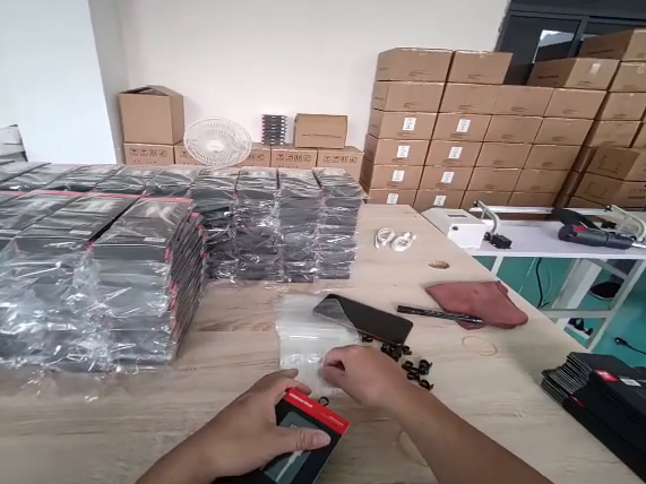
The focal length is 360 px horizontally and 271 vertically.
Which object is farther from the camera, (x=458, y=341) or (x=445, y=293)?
(x=445, y=293)

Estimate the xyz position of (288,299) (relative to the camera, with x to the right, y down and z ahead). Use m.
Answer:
(-0.067, 0.140, 0.695)

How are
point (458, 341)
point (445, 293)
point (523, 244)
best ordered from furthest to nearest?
point (523, 244), point (445, 293), point (458, 341)

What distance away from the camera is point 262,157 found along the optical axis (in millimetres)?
2277

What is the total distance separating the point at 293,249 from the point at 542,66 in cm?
295.0

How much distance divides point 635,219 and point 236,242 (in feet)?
4.397

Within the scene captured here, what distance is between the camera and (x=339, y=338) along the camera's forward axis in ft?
1.989

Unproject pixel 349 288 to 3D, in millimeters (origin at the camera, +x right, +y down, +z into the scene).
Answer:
(49, 120, 743)

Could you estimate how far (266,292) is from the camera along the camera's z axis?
2.365 feet

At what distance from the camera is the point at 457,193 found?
265.9cm

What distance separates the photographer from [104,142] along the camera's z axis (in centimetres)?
204.8

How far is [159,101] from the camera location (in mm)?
2070

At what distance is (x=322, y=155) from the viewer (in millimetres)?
2409

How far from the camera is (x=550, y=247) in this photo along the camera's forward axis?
1.150m

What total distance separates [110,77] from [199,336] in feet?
7.223

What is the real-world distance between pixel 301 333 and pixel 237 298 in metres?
0.167

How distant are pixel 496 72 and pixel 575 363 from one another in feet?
7.673

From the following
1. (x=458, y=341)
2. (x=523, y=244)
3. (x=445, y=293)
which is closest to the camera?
(x=458, y=341)

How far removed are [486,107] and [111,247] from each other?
2.502 m

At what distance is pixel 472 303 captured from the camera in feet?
2.396

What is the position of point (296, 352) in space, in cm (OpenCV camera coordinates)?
(-4.2, 21.2, 55.9)
